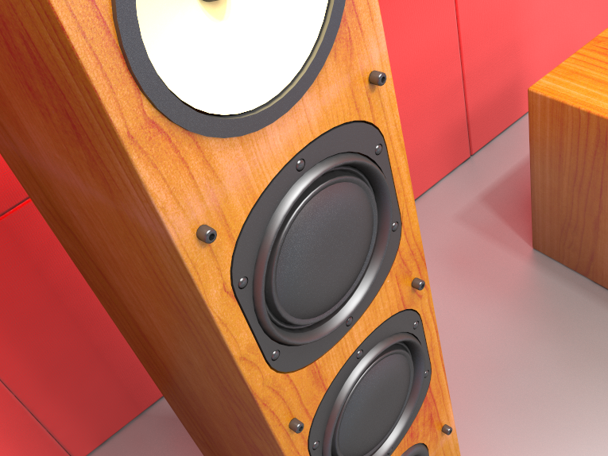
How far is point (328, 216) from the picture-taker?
482 mm

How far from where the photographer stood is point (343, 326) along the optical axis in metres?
0.56

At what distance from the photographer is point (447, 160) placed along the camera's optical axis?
1.50 meters

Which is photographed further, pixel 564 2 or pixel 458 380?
pixel 564 2

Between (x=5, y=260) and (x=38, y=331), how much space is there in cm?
14

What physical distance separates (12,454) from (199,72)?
965 millimetres

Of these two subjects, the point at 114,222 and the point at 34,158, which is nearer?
the point at 114,222

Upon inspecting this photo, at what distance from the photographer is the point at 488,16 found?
1.37m

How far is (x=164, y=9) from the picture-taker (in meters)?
0.35

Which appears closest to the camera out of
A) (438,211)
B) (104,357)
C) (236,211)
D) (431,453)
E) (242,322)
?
(236,211)

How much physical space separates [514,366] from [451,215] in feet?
1.22

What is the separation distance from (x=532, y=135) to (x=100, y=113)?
3.06 ft

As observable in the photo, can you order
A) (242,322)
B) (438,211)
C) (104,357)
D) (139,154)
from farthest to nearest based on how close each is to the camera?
1. (438,211)
2. (104,357)
3. (242,322)
4. (139,154)

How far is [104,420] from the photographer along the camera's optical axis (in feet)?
3.99

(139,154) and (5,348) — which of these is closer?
(139,154)

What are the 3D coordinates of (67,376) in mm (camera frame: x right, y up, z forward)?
(-379, -238, 1122)

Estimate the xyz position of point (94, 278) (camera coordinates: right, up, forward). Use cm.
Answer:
(-18, -4, 61)

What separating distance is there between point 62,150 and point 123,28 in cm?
13

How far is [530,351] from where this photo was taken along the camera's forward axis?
46.4 inches

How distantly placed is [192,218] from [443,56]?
1048 millimetres

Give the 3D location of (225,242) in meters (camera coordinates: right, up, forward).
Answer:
(-0.05, -0.01, 0.42)

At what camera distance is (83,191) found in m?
0.45

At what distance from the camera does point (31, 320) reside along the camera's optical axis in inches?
40.6
